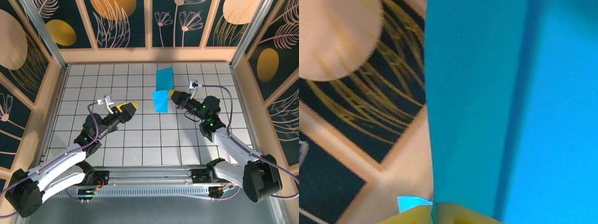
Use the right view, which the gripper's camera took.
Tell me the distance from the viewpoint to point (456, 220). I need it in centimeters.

Approximately 8.4 cm.

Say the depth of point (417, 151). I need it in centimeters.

Approximately 84.7 cm.

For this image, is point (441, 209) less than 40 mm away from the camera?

No.

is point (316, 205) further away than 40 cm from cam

Yes.

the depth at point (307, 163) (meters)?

Approximately 0.750 m.

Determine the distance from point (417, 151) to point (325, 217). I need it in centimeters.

Approximately 22.6 cm.

